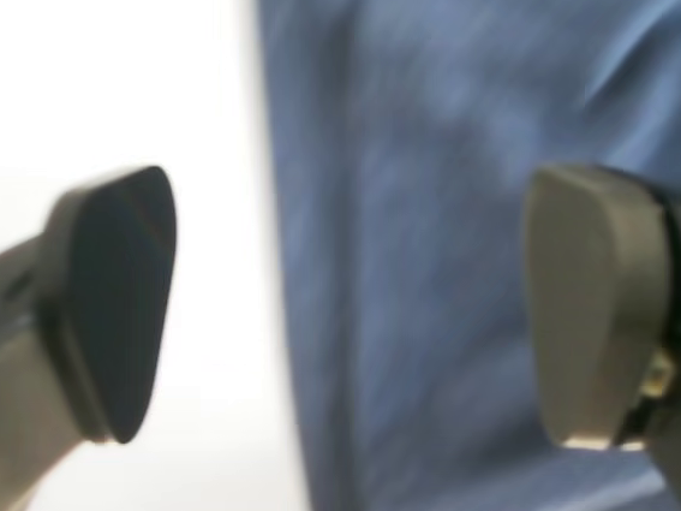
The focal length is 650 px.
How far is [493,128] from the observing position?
0.571 feet

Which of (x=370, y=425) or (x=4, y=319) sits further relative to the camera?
(x=370, y=425)

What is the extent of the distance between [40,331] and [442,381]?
134mm

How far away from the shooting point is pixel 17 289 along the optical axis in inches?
3.28

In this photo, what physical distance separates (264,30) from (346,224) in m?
0.056

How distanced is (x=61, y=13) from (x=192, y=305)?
8.7 cm

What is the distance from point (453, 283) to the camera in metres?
0.185

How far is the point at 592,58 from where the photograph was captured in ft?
0.547

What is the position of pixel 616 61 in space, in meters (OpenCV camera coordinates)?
(0.072, -0.051, 0.167)

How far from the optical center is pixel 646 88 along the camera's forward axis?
169 millimetres

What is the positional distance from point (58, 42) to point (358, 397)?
13.1cm

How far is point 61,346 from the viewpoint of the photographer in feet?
0.264

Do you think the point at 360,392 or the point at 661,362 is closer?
the point at 661,362

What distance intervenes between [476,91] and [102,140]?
104 millimetres

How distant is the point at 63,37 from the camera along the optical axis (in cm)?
17.8

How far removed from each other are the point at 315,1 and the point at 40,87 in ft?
0.260

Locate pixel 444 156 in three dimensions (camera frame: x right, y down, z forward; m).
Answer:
(0.029, -0.027, 0.177)

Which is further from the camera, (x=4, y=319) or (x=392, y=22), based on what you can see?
(x=392, y=22)

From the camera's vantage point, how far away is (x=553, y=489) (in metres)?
0.188

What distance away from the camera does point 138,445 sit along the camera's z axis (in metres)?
0.210

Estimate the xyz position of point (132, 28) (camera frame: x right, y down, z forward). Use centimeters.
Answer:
(-5.5, -6.1, 17.6)
